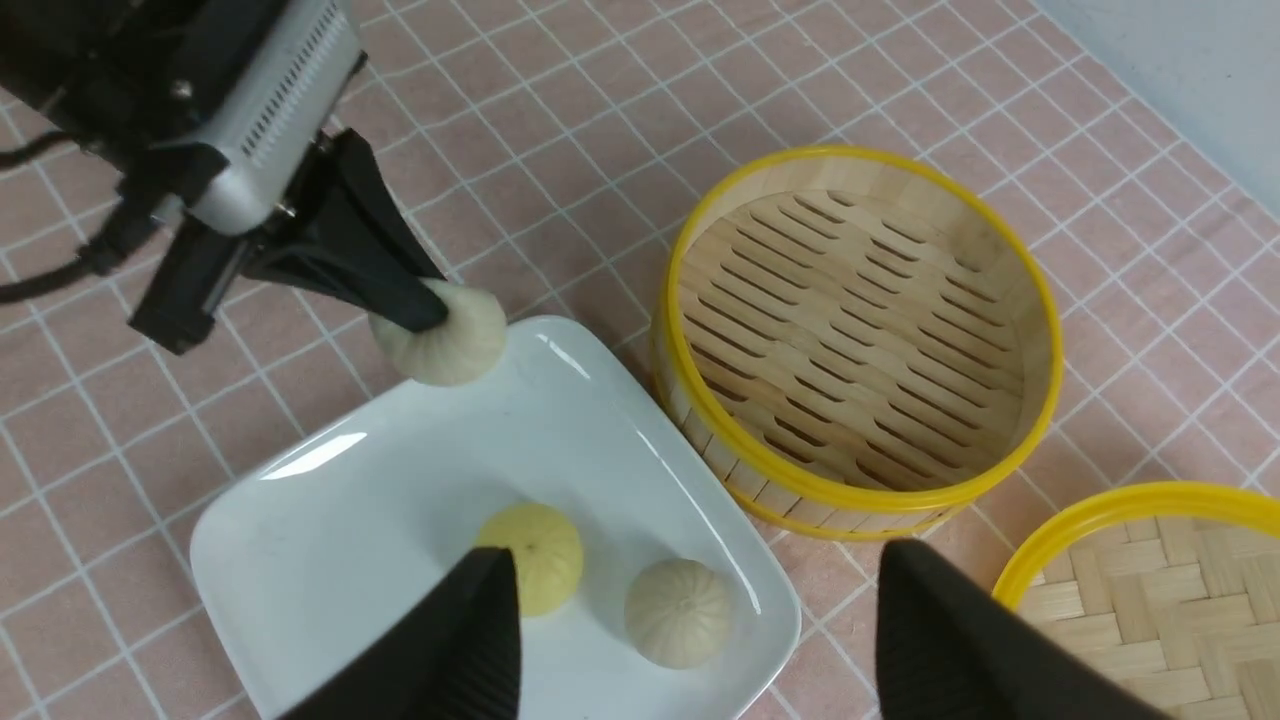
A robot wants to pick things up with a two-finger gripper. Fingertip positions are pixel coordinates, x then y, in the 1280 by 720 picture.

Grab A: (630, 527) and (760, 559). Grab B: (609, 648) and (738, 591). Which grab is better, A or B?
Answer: B

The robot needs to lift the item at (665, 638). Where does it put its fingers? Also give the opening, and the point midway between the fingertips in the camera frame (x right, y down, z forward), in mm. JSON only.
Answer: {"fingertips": [[613, 576], [737, 661]], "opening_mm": 75, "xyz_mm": [8, 122, 458]}

